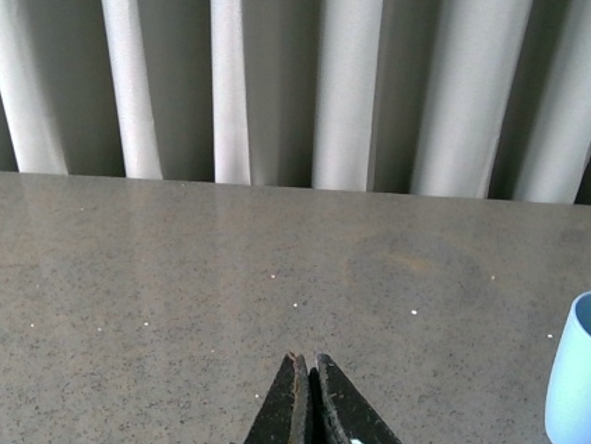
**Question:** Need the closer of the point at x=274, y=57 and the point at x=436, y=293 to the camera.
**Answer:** The point at x=436, y=293 sits closer.

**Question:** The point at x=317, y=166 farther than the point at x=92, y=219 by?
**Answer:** 0.102 meters more distance.

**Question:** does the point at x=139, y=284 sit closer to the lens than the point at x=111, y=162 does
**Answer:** Yes

